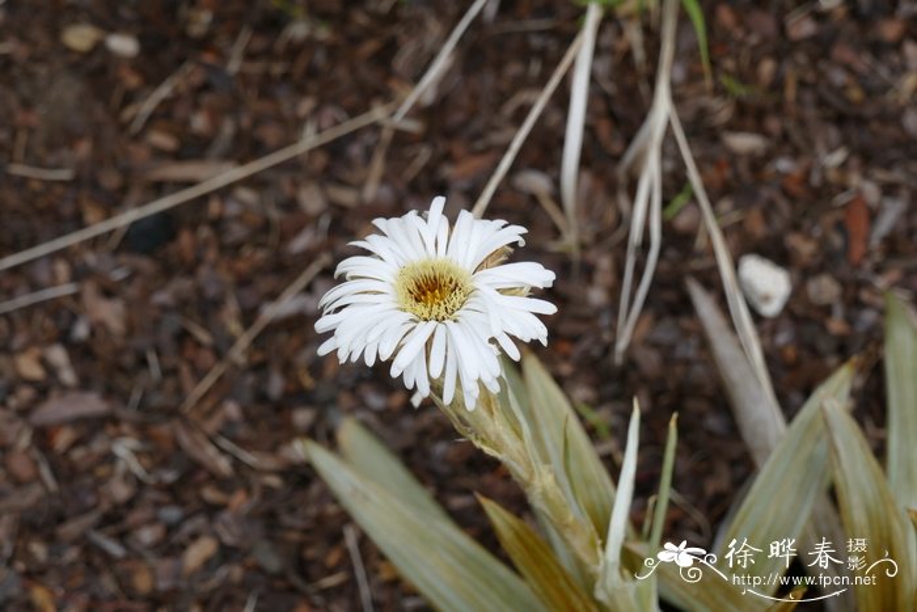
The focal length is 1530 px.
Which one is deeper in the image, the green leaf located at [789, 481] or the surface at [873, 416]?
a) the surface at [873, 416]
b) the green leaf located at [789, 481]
a
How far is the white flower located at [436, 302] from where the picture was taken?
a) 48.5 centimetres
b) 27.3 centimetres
b
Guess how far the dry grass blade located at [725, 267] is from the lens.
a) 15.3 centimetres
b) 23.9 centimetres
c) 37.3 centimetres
c
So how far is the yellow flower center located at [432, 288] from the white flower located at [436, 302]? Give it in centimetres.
0.3 centimetres.
